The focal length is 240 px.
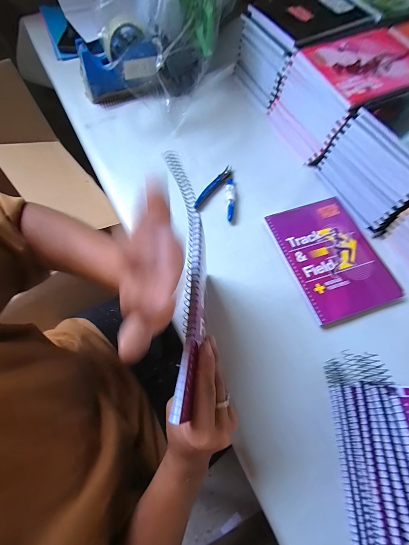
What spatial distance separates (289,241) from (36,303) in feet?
1.69

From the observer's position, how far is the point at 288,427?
1.002 feet

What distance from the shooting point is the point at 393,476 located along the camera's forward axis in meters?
0.24

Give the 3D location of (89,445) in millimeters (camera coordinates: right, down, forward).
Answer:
(-127, 191, 237)

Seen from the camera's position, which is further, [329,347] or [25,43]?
[25,43]

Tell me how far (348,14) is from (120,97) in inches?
18.82

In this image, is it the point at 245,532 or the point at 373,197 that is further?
the point at 245,532

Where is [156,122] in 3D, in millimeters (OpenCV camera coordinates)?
(-106, -305, 523)

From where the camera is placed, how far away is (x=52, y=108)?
34.16 inches

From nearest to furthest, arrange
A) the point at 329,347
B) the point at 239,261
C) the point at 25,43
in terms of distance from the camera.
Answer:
the point at 329,347
the point at 239,261
the point at 25,43

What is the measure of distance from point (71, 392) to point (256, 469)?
0.792 ft

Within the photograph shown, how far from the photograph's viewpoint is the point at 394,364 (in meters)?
0.35

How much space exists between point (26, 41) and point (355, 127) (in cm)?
81.5

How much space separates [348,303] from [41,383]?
0.42m

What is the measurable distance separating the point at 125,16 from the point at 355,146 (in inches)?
18.74

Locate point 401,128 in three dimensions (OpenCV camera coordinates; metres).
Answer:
(0.284, -0.206, 0.409)

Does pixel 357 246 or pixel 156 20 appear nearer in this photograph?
pixel 357 246

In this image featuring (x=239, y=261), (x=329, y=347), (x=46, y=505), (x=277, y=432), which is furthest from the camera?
(x=239, y=261)

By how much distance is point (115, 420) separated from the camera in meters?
0.30

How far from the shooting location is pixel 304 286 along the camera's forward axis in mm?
395

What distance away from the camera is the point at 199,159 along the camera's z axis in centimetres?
49.9

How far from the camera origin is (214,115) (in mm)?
561

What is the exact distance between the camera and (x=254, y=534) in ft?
2.52
